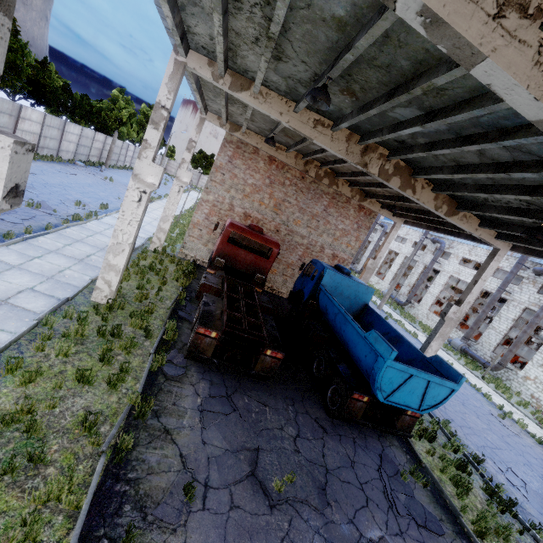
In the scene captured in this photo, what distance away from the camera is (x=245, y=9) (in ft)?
15.6

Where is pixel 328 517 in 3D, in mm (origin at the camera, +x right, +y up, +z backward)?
(1224, -5251, -5805)

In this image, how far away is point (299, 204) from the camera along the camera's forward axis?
54.8ft

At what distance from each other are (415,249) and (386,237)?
43.0ft

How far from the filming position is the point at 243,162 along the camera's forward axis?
15.5 meters

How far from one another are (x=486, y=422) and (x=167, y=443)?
16.8 meters

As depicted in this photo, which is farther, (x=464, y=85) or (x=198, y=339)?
(x=198, y=339)

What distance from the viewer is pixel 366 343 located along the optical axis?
8.54 meters

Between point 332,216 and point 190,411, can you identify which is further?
point 332,216

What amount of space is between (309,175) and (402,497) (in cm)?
1424

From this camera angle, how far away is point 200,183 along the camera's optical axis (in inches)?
2857

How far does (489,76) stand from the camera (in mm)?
2990

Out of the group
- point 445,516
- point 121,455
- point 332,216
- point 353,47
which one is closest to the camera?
point 353,47

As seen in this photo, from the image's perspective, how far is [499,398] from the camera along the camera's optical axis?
64.2 ft

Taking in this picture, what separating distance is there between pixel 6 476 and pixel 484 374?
28391mm

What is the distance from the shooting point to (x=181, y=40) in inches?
253

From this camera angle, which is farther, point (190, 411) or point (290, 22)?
point (190, 411)

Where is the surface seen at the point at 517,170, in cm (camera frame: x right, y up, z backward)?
(527, 215, -580)

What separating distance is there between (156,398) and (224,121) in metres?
12.5

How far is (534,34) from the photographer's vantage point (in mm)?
2758

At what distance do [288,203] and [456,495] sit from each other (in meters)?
14.5

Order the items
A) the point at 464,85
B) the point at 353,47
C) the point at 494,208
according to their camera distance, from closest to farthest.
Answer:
the point at 353,47 → the point at 464,85 → the point at 494,208

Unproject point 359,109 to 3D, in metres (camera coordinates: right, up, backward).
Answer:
(2.15, 3.95, -6.64)
